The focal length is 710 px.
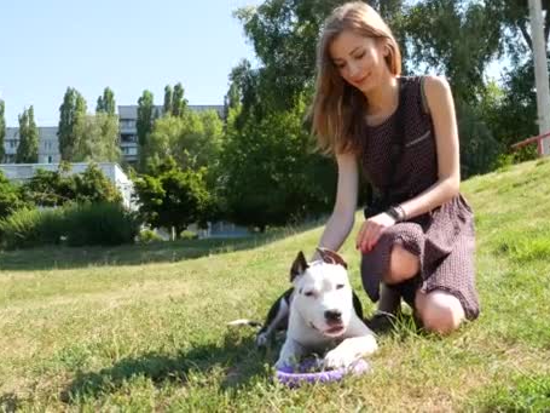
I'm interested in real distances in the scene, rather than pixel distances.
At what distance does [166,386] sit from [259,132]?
3352 centimetres

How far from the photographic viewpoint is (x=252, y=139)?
3705 centimetres

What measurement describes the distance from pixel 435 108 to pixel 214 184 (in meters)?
39.2

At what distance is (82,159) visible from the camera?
7385 cm

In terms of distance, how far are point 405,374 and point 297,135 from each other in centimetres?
3231

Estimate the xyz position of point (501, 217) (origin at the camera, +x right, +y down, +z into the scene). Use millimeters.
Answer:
(3319, 160, 10430)

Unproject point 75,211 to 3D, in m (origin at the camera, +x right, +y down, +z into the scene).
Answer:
(-7.34, 0.18, 26.39)

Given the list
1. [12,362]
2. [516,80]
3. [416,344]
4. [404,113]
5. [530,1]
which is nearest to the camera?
[416,344]

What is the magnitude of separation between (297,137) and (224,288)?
26970 mm

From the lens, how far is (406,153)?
4013mm

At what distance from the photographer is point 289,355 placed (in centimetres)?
332

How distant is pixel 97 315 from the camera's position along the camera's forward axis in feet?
22.4

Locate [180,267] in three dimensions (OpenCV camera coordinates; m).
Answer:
(-1.86, 1.19, 14.10)

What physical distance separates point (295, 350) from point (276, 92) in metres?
22.0

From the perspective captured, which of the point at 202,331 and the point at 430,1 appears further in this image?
the point at 430,1

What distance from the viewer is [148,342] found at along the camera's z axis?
460cm

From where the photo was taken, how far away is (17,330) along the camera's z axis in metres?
6.57

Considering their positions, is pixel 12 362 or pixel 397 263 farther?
pixel 12 362

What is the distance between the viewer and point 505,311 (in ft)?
13.2

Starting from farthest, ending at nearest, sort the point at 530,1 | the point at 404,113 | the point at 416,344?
1. the point at 530,1
2. the point at 404,113
3. the point at 416,344

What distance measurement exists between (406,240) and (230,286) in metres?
5.28

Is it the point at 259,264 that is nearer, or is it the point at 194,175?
the point at 259,264

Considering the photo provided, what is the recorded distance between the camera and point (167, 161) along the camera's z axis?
41.8m
